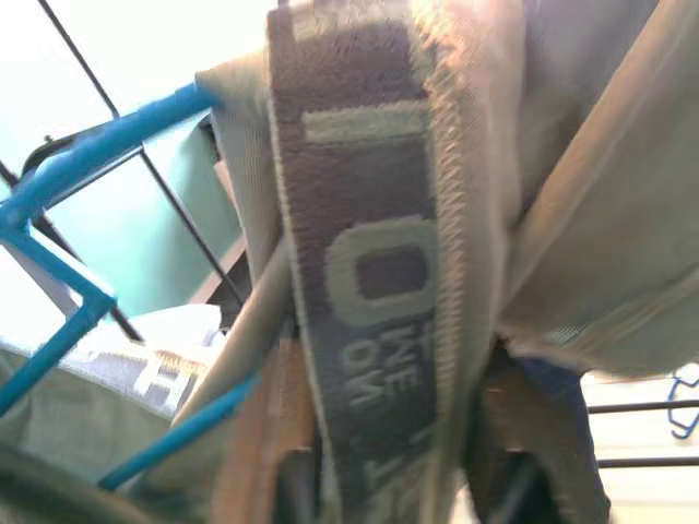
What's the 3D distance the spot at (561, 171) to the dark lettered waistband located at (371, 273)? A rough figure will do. 3cm
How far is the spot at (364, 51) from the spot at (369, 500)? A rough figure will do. 7cm
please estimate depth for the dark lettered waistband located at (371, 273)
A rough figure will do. 6cm
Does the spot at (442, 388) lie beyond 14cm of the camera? No
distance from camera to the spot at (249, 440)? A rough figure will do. 6cm
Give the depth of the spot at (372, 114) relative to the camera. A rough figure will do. 6cm
